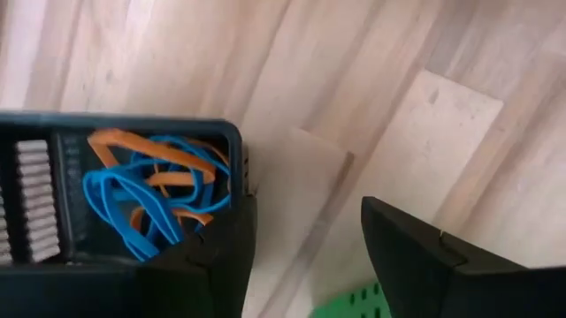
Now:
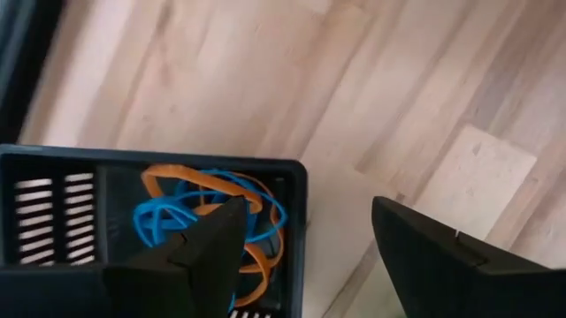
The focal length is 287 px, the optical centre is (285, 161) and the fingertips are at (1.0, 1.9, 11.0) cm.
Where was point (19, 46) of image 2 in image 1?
out of view
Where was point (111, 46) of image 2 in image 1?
[39, 7]
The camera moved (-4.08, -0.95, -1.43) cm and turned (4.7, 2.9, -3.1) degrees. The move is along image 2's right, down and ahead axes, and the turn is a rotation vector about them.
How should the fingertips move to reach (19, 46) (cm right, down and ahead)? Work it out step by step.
Same point in image 1: out of view, so can't triangulate
Depth ≈ 18.6 cm
Right of the camera ≈ -17.5 cm
Down from the camera ≈ -7.6 cm
Offset = (right, down, depth) - fingertips = (-17.5, -7.6, 18.6) - (1.0, 1.9, 11.0) = (-18.5, -9.5, 7.6) cm
Would closing now pinch that exact spot? no
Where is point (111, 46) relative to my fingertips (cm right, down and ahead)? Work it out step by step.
Same point in image 1: (39, 7)
Lens distortion: small
Corrected for the turn = (39, 7) rotated by (-4.7, -2.9, 3.1) degrees = (32, 17)
Parallax in x = 32 - 111 = -79 px
Pixels from centre = 32 - 285 = -253 px
Depth = (focal length · move right - pixels from centre · move ahead) / parallax = (287 · (-4.08) - (-253) · (-1.43)) / (-79) = (-1170.96 - 361.79) / (-79) = -1532.75 / (-79) = 19.4 cm
Right of the camera ≈ -11.9 cm
Down from the camera ≈ -7.9 cm
Offset = (right, down, depth) - fingertips = (-11.9, -7.9, 19.4) - (1.0, 1.9, 11.0) = (-12.9, -9.8, 8.4) cm
Would closing now pinch that exact spot? no
